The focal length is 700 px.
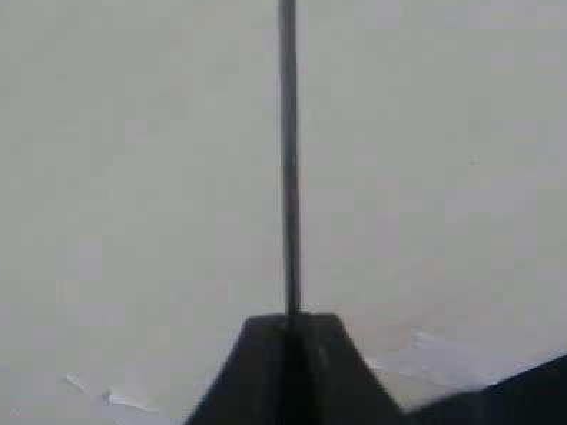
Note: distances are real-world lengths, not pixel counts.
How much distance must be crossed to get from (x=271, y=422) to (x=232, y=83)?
5.91 inches

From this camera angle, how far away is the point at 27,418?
0.299 metres

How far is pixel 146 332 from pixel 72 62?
0.105 metres

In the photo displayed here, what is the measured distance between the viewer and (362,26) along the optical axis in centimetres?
20.4

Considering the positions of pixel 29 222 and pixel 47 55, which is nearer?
pixel 47 55

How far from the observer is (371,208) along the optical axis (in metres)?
0.231

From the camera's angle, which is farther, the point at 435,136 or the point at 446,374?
the point at 446,374

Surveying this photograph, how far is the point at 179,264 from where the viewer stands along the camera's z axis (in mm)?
252

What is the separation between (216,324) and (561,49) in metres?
0.149

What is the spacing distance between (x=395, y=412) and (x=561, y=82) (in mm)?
148

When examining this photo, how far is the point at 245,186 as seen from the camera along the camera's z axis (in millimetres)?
234

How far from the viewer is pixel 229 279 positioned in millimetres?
252

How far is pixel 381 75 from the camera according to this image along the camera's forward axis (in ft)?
0.689

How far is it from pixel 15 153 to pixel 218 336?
0.098 metres

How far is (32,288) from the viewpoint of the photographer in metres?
0.268

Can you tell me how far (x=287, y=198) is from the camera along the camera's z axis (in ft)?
0.767

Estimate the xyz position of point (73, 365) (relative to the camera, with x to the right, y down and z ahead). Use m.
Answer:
(-0.083, 0.060, 0.282)

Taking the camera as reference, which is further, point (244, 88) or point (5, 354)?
point (5, 354)

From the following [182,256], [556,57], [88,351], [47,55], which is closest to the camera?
[556,57]

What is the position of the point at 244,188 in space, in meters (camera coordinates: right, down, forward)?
(-0.013, -0.008, 0.235)

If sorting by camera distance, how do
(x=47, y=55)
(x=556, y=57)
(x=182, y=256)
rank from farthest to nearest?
(x=182, y=256)
(x=47, y=55)
(x=556, y=57)

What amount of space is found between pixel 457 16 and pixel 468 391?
0.440 feet

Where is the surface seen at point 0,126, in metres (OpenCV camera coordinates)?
(-0.096, -0.029, 0.238)
